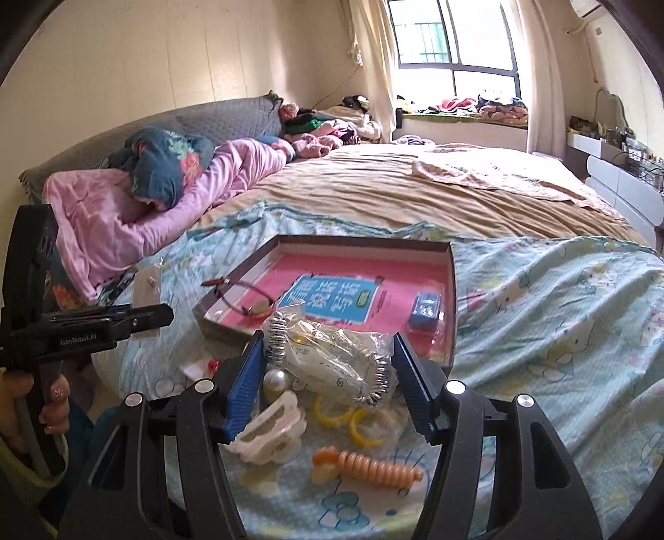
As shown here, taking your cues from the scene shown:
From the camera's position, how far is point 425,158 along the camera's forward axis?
104.8 cm

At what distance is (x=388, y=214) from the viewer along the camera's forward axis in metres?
0.569

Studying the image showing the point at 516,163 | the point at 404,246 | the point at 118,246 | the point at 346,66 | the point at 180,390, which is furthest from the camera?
the point at 346,66

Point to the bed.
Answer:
(560, 332)

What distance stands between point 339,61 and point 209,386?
127.56 inches

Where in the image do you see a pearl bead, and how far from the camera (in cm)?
(277, 381), 20.5 cm

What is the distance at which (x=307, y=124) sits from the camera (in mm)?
1904

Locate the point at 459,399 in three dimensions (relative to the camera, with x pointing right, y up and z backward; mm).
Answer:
(39, -38, -63)

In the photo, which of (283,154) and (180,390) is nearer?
(180,390)

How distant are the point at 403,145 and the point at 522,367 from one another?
5.381ft

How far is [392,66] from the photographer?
2.025 m

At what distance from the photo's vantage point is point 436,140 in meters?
2.321

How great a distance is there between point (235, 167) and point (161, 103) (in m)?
1.094

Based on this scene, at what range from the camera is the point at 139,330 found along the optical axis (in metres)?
0.145

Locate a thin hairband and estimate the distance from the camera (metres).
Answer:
(245, 299), 0.363 metres

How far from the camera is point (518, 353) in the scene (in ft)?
0.650

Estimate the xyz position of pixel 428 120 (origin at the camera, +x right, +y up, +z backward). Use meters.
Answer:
(1.082, 1.670, -2.263)

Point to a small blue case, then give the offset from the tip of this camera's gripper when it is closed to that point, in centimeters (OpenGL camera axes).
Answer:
[424,312], offset (9.6, -0.4, -11.9)

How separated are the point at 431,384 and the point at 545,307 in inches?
11.14

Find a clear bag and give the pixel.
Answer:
(332,357)

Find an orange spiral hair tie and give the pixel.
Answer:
[369,470]

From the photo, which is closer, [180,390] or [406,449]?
[406,449]

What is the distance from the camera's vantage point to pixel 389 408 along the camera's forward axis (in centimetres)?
18.7
